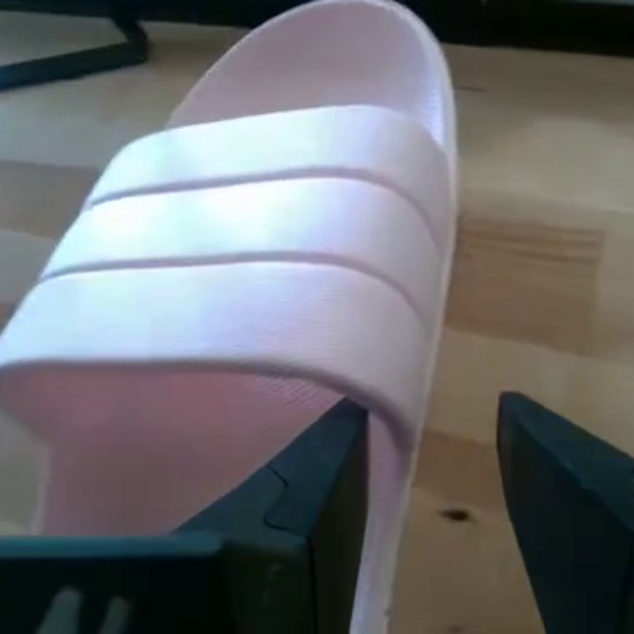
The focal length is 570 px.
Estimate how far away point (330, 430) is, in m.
0.087
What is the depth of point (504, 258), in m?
0.164
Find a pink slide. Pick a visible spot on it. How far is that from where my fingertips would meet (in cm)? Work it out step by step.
Where the fingertips would meet: pixel (441, 416), depth ≈ 10.9 cm
Pink slide: pixel (236, 300), depth ≈ 10.4 cm
Forward = object depth − fingertip depth = 10.4 − 10.9 = -0.5 cm
Right of the fingertips ≈ -3.8 cm
Down from the fingertips ≈ -2.2 cm
Total distance = √(forward² + right² + down²) = √((-0.5)² + (-3.8)² + (-2.2)²) = 4.4 cm
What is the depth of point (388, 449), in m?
0.105
